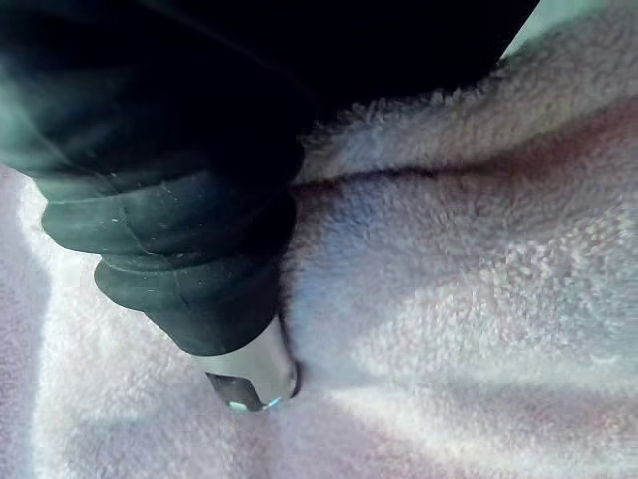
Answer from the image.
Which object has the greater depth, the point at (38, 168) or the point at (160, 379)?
the point at (160, 379)
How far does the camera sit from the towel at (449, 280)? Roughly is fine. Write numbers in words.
three inches
